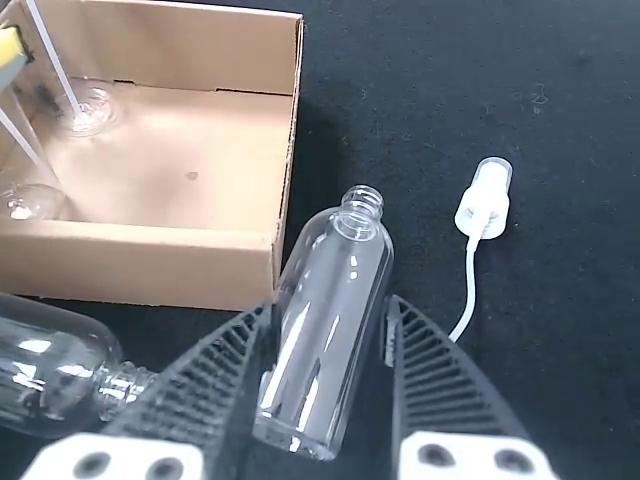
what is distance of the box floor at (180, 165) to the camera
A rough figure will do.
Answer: I'd estimate 24 centimetres.
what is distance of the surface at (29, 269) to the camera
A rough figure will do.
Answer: I'd estimate 17 centimetres.
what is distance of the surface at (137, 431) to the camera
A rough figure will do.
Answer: I'd estimate 8 centimetres.
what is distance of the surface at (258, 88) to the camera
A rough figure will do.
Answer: I'd estimate 27 centimetres.
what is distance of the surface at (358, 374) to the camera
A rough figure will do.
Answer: I'd estimate 16 centimetres.
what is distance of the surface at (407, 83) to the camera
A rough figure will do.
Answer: I'd estimate 29 centimetres.
